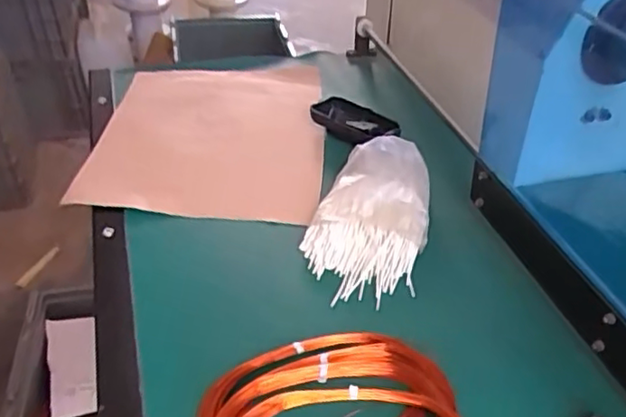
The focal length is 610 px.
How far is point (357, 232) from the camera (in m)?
0.55
